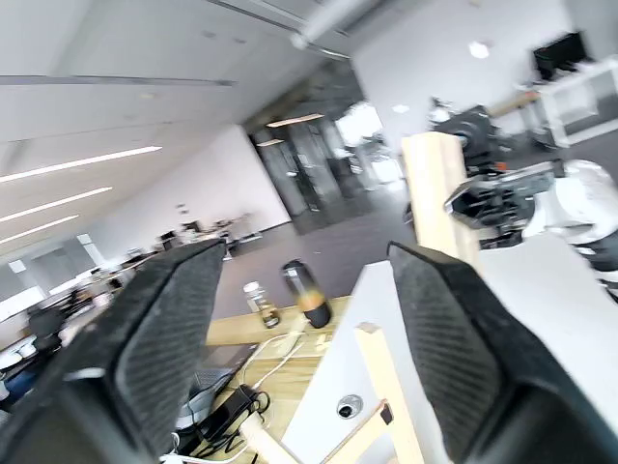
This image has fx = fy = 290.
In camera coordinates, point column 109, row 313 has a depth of 6.2 centimetres.
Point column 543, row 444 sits 4.9 centimetres from the camera.
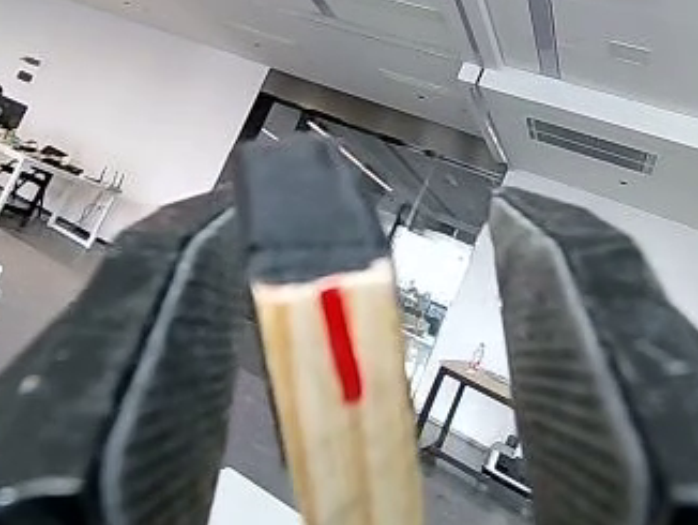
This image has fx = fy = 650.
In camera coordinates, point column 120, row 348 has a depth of 6.6 centimetres.
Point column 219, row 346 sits 8.2 centimetres from the camera.
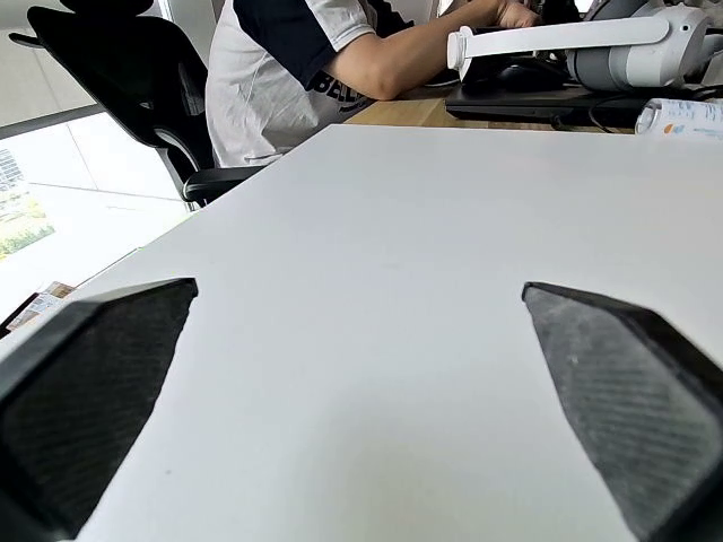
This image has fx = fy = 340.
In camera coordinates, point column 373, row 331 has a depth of 15.0 centimetres.
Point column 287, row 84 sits 67.5 centimetres from the camera.
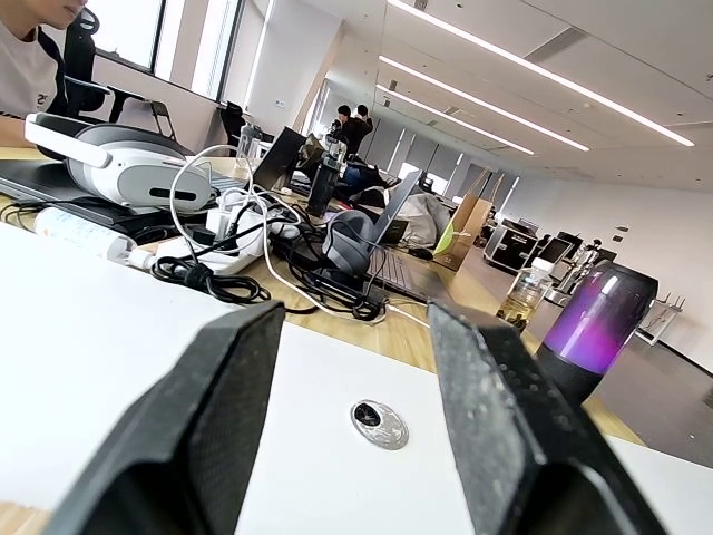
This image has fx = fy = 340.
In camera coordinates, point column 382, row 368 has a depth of 40.6 centimetres.
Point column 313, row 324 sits 46.0 centimetres from the camera.
